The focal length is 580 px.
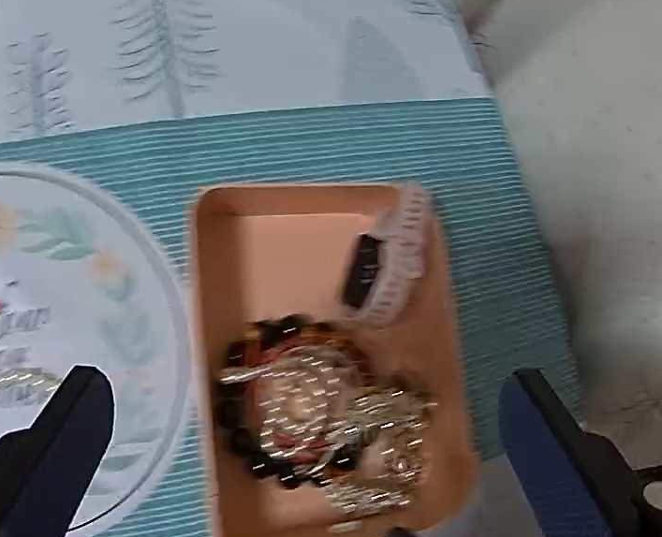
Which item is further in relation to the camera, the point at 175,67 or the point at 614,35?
the point at 175,67

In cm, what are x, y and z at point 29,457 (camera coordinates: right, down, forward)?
(-4.8, 3.1, 8.1)

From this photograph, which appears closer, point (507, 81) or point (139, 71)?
point (139, 71)

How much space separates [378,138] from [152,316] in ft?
0.56

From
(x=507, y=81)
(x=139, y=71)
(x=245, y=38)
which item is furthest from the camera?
(x=507, y=81)

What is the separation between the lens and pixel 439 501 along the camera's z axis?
278 mm

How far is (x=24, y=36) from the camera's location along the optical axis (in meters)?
0.29

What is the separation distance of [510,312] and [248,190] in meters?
0.18

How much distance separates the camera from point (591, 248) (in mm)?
346

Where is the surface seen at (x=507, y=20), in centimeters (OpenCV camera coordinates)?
(14.7, -20.1, 42.7)

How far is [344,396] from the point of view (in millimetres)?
288

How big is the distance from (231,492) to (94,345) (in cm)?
10.2

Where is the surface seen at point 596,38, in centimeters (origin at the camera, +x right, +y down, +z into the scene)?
(15.6, -12.9, 29.0)

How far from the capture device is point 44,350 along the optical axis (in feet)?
0.87

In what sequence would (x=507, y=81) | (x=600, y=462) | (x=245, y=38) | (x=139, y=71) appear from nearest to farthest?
(x=600, y=462) → (x=139, y=71) → (x=245, y=38) → (x=507, y=81)

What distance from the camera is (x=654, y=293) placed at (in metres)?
0.32

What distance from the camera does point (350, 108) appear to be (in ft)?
1.14

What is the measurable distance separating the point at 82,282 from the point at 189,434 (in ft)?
0.31

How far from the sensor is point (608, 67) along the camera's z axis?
0.29 meters

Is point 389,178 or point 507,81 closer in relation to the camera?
point 389,178

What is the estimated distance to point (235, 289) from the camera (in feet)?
0.98

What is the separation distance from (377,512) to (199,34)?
29.6 cm

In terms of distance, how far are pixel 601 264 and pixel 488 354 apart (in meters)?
0.10
